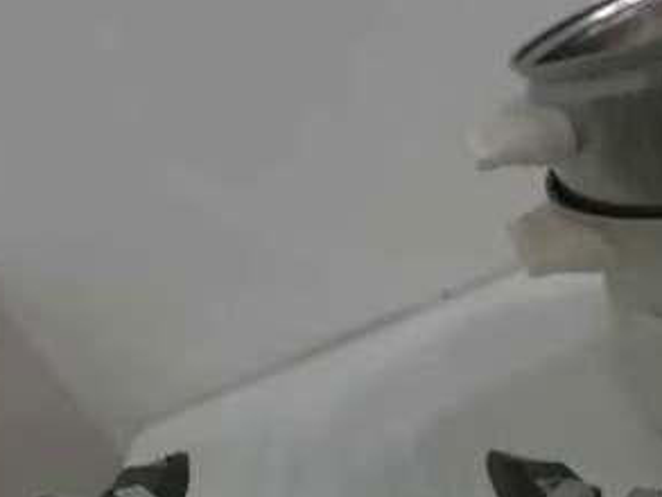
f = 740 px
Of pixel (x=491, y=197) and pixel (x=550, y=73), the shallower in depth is pixel (x=550, y=73).
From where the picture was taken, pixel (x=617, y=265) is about 14.2 inches away.
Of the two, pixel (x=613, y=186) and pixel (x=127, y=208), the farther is pixel (x=127, y=208).
